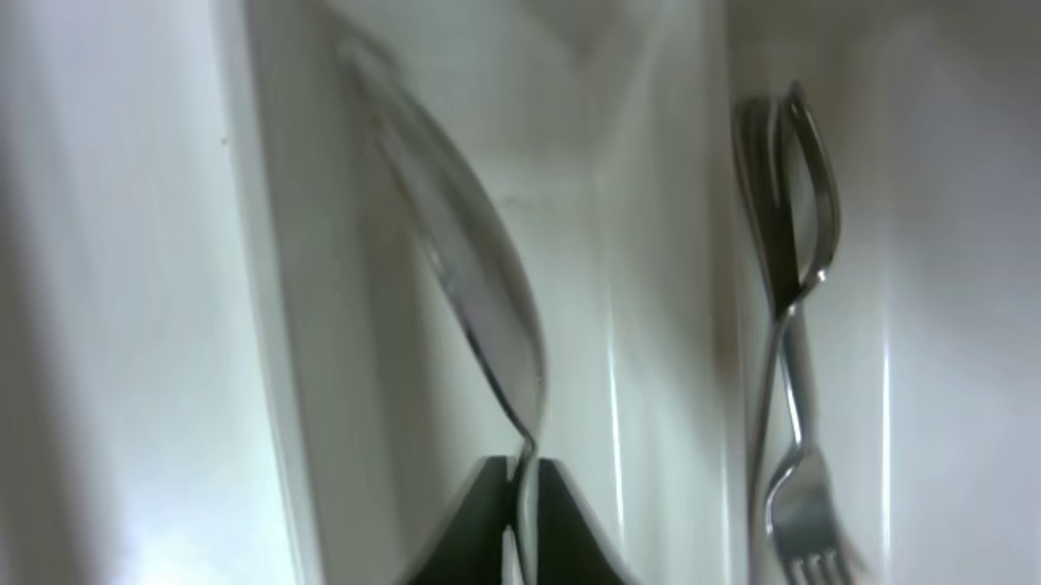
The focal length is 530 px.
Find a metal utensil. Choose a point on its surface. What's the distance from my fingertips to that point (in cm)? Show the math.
Where the fingertips would meet: pixel (514, 484), depth ≈ 9.5 cm
Metal utensil: pixel (472, 252), depth ≈ 14.6 cm
Ahead = object depth − fingertip depth = 14.6 − 9.5 = 5.1 cm
Right of the fingertips ≈ -1.2 cm
Down from the fingertips ≈ -4.5 cm
Straight-line distance = √(ahead² + right² + down²) = √(5.1² + (-1.2)² + (-4.5)²) = 6.9 cm
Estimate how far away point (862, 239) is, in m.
0.183
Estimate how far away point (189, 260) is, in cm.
14.6
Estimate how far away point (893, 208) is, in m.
0.176
